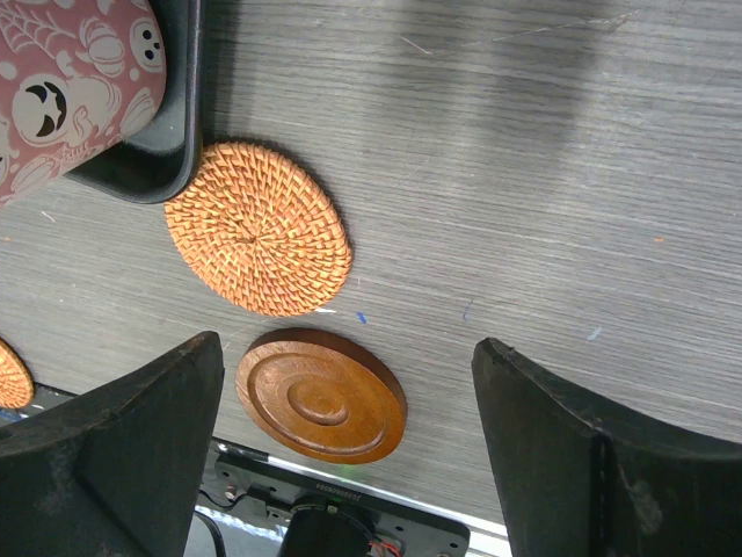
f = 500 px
do i go right to grab the pink cup located at [20, 81]? Answer yes or no.
No.
How far must I push the gripper forward so the fingertips line up with the woven coaster located at [255, 226]? Measure in centimetres.
9.8
Estimate the straight-line distance from the gripper tips to the black tray located at [143, 171]. Measure in centimetres.
15.3
From the jaws, how far left or right is the woven coaster located at [255, 226]? Measure in centimetres. Positive means right.
-4.6
